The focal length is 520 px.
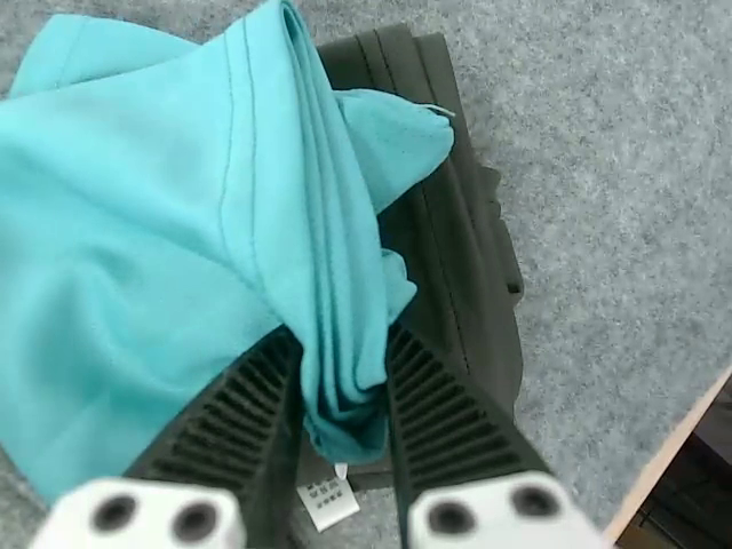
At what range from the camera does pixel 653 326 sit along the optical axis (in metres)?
0.213

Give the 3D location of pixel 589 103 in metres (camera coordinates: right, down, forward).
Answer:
(0.097, -0.069, 0.220)

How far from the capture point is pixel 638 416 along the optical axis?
0.680ft

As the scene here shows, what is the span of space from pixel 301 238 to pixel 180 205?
0.120ft

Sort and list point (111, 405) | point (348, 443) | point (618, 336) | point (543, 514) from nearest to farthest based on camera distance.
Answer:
point (543, 514), point (348, 443), point (111, 405), point (618, 336)

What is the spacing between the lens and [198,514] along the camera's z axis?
3.02 inches

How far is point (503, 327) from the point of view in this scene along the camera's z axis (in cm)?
17.2

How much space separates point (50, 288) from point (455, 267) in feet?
0.400

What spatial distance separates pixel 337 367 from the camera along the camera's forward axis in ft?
0.402

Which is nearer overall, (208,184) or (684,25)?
(208,184)

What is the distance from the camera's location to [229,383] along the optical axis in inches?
4.21

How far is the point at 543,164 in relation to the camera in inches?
8.45

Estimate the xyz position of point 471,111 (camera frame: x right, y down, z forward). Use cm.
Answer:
(4.6, -6.3, 21.2)

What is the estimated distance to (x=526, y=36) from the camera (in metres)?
0.219

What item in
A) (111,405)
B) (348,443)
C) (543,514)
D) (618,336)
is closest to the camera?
(543,514)

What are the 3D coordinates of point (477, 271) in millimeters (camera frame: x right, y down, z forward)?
(39, 2, 171)

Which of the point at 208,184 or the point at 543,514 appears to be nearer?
the point at 543,514

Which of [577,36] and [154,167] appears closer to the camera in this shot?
[154,167]

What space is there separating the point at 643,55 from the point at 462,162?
11.6 cm

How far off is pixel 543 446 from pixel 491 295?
0.237ft

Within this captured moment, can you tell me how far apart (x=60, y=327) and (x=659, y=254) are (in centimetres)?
22.2

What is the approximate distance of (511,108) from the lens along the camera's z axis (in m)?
0.215

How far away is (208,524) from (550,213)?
180 mm
